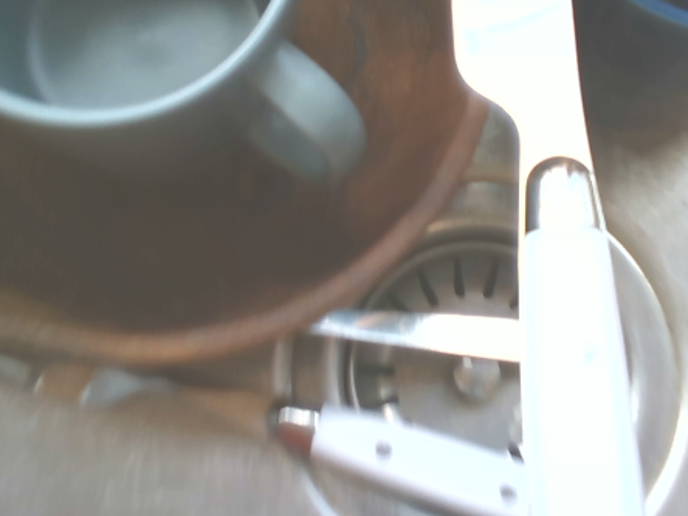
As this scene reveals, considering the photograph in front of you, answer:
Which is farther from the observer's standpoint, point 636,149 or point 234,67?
point 636,149

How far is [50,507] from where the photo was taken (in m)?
0.27

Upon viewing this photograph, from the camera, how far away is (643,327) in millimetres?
276

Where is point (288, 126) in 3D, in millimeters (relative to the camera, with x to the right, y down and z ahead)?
(-13, -31, 222)

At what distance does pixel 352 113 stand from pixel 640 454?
13.9 centimetres

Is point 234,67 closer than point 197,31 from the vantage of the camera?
Yes

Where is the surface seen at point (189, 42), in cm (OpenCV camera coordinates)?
(-4.4, -6.1, 26.5)

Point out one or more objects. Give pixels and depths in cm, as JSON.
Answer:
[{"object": "grey-blue mug", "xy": [121, 20], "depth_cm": 26.4}, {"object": "drain", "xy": [476, 369], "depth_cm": 27.9}, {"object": "brown bowl", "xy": [185, 259], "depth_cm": 27.1}]

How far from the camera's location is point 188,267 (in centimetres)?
27.1

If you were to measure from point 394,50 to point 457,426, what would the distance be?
11.3cm

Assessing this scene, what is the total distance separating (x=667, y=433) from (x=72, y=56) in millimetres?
199

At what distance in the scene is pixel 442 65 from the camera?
0.26m

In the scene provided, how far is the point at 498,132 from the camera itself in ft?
0.94

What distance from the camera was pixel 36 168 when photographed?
26.9 cm

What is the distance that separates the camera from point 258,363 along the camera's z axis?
0.908 ft

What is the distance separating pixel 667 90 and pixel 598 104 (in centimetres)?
3.4

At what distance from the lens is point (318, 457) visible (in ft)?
0.85
